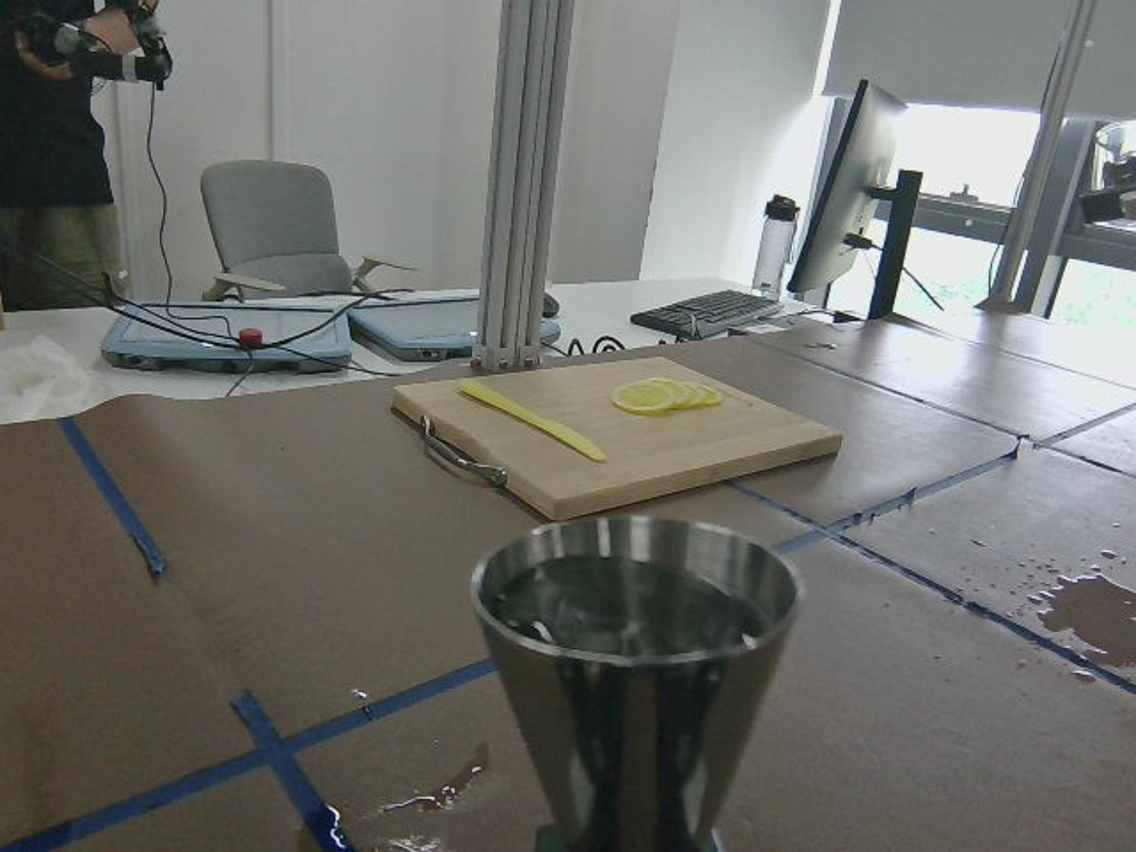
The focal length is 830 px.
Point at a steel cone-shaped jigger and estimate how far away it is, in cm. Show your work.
Position in the image: (648, 719)
Edge pixels: (504, 684), (765, 684)
Span in the image = 765 − 504 = 261 px
Actual span ≈ 5.9 cm
Depth = focal length × actual span / span in the image = 830 × 5.9 / 261 = 18.8 cm
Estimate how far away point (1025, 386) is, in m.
1.057
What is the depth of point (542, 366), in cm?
85.2
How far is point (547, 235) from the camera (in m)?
0.805
